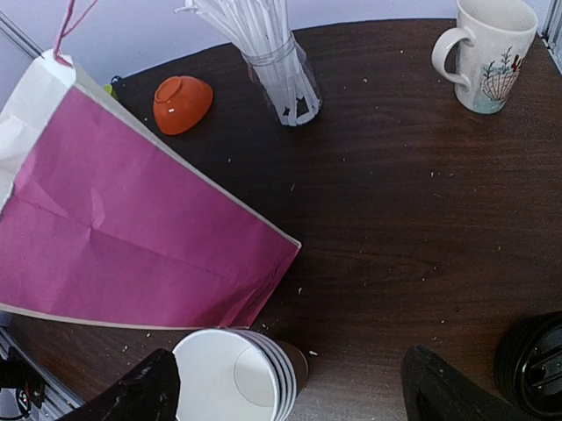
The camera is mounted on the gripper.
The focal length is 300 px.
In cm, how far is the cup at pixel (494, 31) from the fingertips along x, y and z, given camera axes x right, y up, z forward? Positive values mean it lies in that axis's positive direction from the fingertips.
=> (19.7, 22.2, 10.6)
